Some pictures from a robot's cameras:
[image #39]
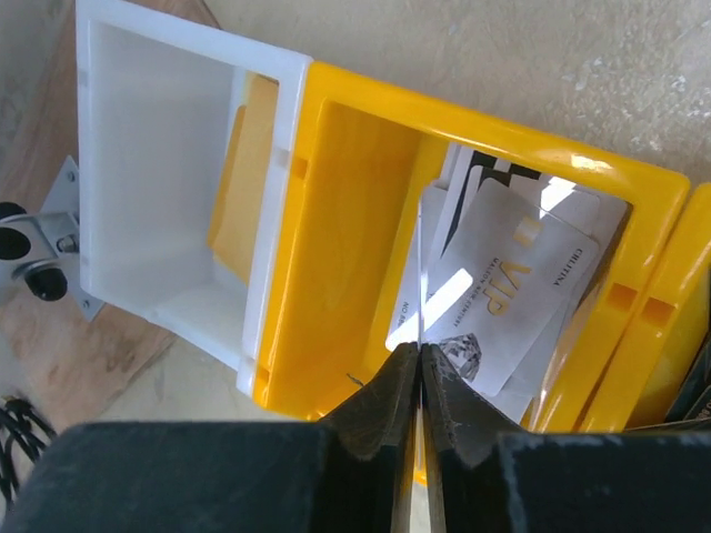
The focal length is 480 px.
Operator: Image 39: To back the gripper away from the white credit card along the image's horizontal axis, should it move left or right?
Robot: left
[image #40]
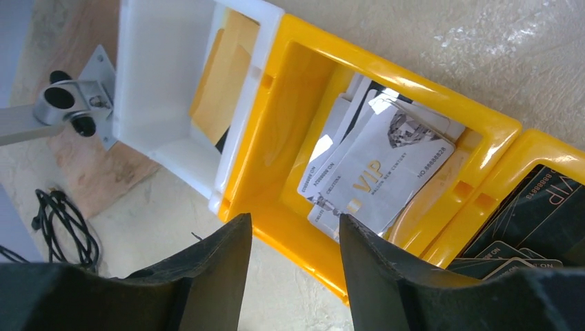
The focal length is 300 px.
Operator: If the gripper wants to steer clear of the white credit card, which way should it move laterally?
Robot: left
